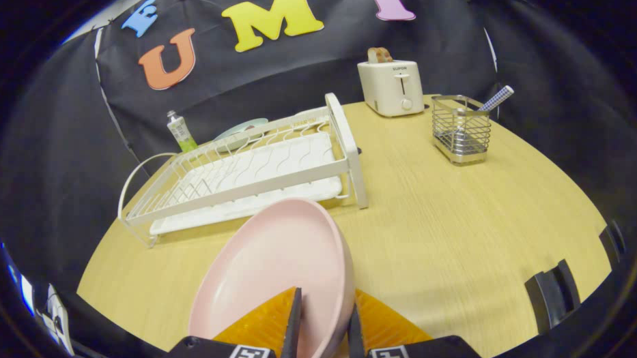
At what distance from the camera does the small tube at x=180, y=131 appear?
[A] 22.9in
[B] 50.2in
[A] 22.9in
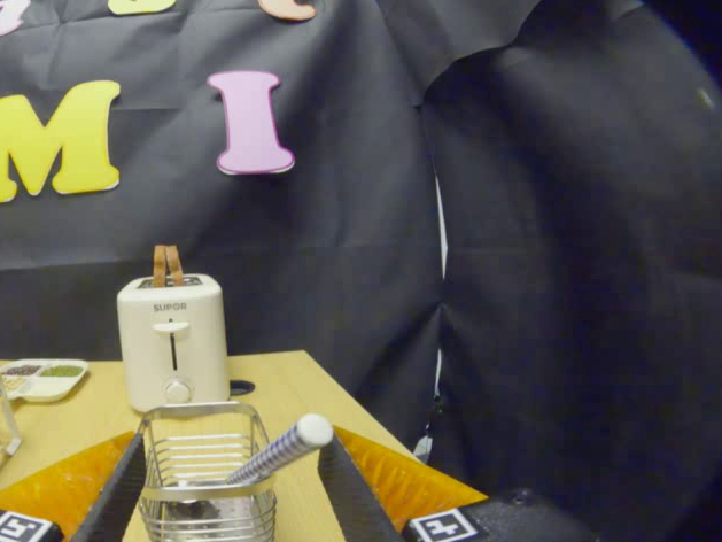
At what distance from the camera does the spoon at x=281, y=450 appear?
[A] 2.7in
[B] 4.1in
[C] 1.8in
[B] 4.1in
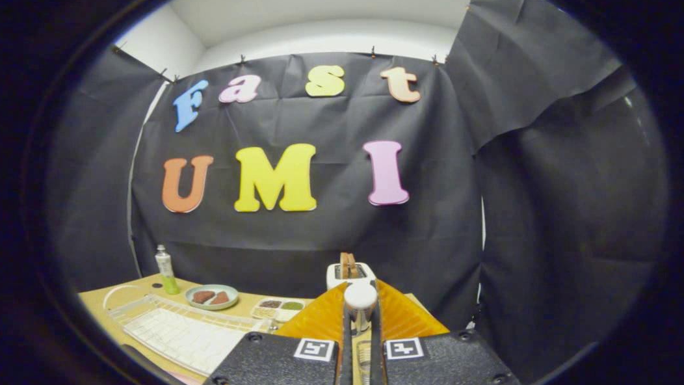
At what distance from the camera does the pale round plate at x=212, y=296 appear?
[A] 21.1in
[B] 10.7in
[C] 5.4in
[A] 21.1in
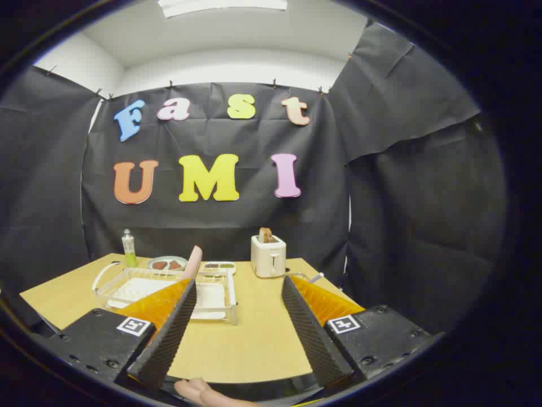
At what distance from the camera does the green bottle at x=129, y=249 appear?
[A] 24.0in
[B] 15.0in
[A] 24.0in
